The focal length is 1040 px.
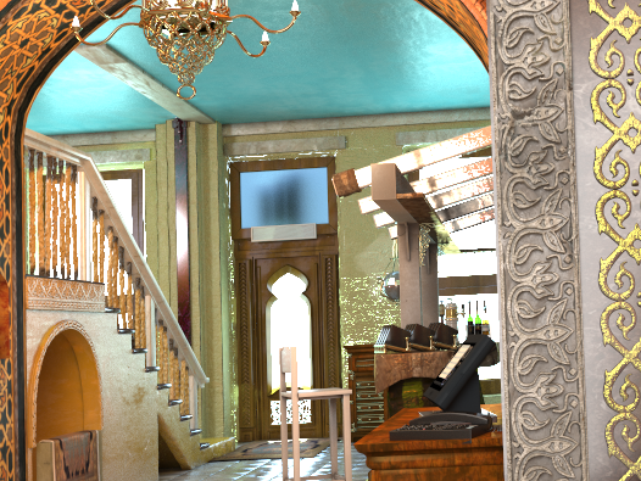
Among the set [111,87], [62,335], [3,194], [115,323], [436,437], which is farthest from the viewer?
[111,87]

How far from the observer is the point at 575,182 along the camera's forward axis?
305 centimetres

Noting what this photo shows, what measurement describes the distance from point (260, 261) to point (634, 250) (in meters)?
11.9

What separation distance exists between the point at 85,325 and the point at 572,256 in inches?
265

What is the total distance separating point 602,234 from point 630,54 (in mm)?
567

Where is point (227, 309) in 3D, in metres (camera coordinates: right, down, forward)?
(-1.23, 0.97, 14.63)

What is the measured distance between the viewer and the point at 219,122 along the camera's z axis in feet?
48.1

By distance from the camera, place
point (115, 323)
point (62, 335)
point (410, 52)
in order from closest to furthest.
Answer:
point (62, 335), point (115, 323), point (410, 52)

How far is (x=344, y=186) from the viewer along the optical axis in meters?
7.78

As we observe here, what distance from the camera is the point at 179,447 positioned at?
11.4 metres

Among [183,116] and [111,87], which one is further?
[183,116]

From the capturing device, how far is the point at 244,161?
49.0ft

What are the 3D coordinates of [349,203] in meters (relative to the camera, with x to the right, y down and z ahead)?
(0.42, -0.50, 14.45)

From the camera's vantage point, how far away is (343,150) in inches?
572

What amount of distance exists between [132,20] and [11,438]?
13.8 ft

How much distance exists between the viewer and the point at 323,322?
14.5m

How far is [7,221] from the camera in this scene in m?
7.88

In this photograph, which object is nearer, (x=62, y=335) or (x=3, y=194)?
(x=3, y=194)

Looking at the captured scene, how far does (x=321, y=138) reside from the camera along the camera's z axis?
573 inches

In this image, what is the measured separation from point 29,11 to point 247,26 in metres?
3.21

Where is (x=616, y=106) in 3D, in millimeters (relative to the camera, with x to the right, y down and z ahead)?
(907, -415, 3130)

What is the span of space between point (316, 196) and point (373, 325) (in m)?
2.02

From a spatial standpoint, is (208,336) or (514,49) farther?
(208,336)
